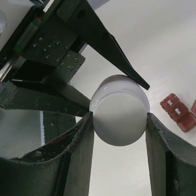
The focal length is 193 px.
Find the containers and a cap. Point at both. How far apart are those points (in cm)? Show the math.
Containers: at (180, 112), depth ~ 40.8 cm
Cap: at (119, 117), depth ~ 13.2 cm
Offset in the image plane ~ 12.3 cm
Depth offset = 40.8 - 13.2 = 27.6 cm
Straight-line distance = sqrt(offset in the image plane**2 + depth offset**2) = sqrt(12.3**2 + 27.6**2) = 30.2 cm
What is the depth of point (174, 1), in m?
0.560
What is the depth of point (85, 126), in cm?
11.1
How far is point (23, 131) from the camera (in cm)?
63.1
